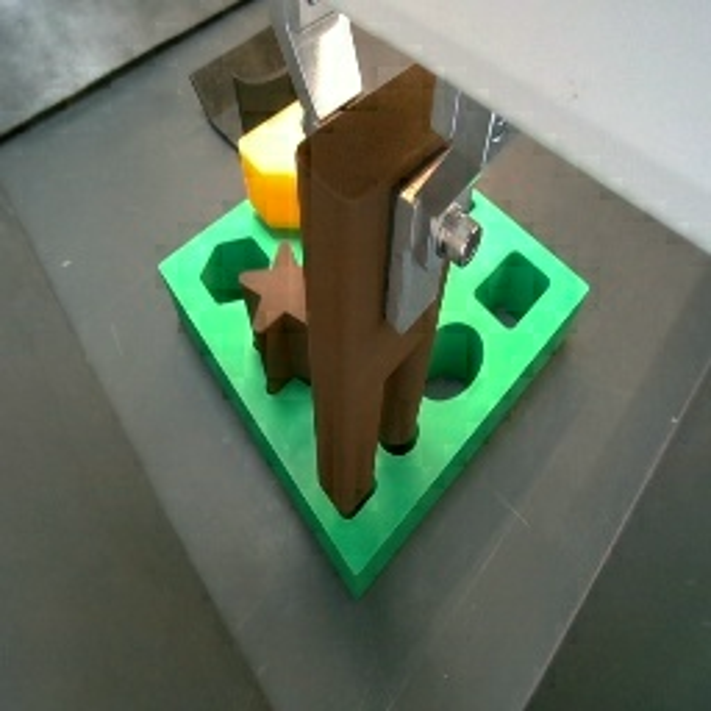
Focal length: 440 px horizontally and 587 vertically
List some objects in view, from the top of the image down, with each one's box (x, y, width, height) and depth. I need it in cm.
dark brown plastic part: [192, 28, 105, 119], 40.6 cm
dark brown plastic part: [297, 67, 147, 450], 16.8 cm
yellow block: [239, 103, 67, 125], 30.4 cm
green shape sorter board: [158, 192, 431, 405], 36.5 cm
brown star block: [239, 244, 72, 150], 25.0 cm

